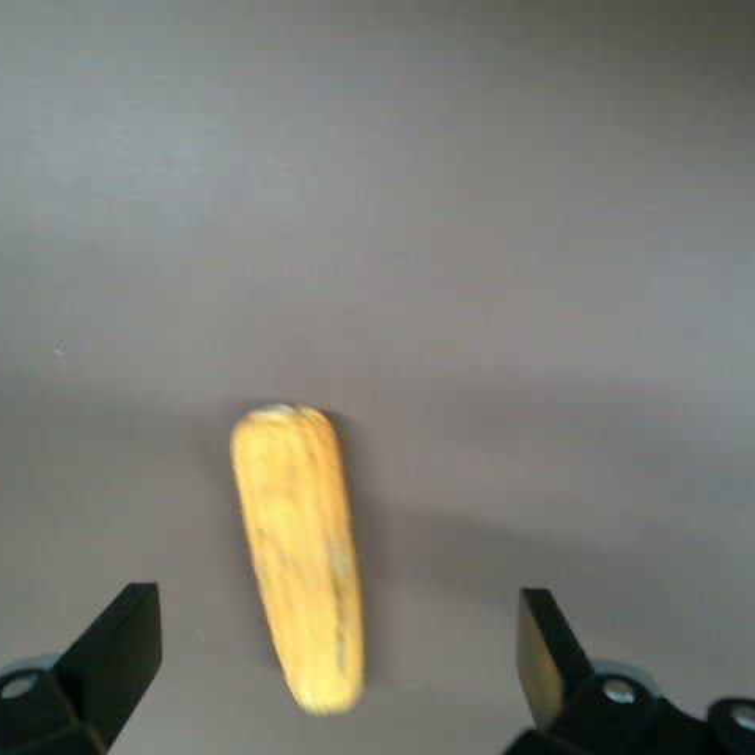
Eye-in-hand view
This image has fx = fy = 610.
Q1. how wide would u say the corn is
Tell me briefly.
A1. 48 millimeters or so.

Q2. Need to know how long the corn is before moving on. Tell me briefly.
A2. Approximately 157 millimeters.

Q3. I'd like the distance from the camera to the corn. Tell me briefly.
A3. 277 millimeters.

